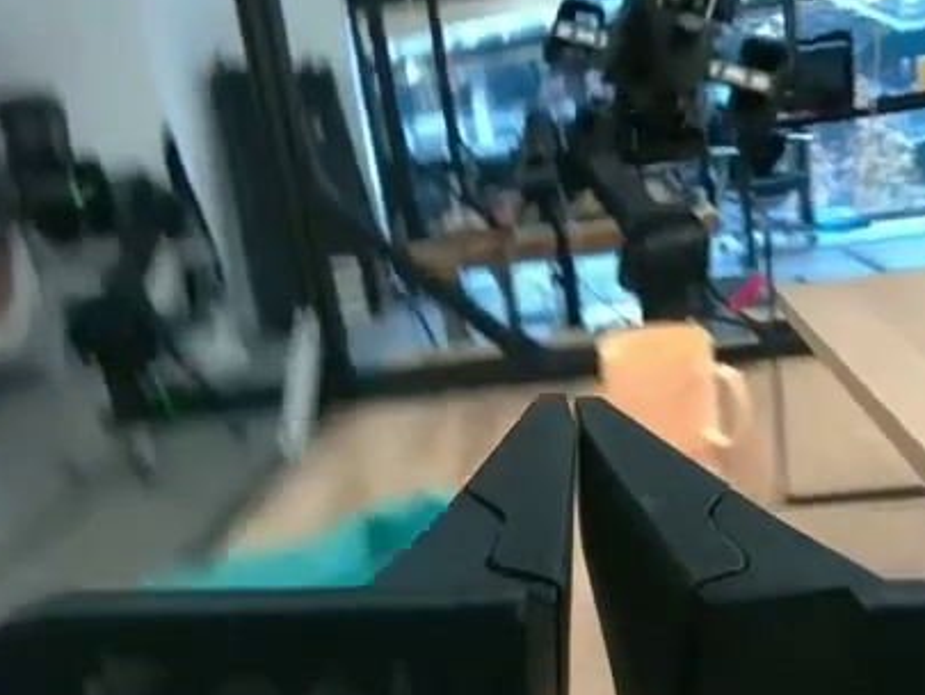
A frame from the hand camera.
To bring the jaws onto the cloth @ x=334, y=561 vertically in the wrist view, the gripper should travel 25.0 centimetres down.
Looking down the gripper's axis, the fingertips are behind the cloth @ x=334, y=561 by 26.7 centimetres.
The TCP must translate sideways to align with the cloth @ x=334, y=561, by 12.2 centimetres left.
